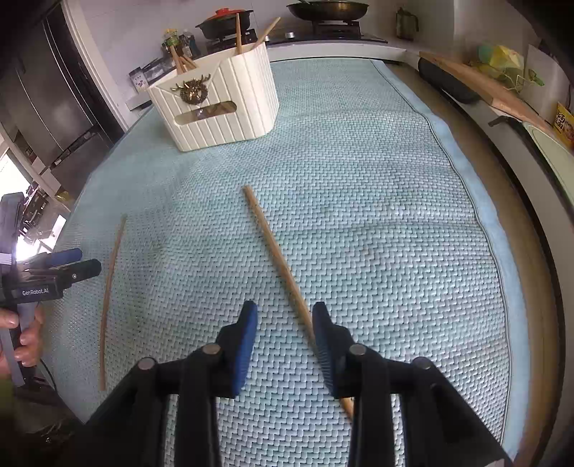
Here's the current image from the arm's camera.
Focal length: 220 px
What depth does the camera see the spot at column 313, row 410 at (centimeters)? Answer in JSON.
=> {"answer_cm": 13}
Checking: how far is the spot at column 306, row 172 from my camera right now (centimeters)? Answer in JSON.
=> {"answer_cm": 23}
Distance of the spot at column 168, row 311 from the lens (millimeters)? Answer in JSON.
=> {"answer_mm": 179}
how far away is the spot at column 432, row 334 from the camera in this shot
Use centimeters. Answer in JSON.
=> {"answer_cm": 13}
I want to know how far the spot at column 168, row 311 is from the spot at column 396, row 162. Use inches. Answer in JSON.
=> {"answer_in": 12}
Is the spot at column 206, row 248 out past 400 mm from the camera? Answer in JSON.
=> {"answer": false}
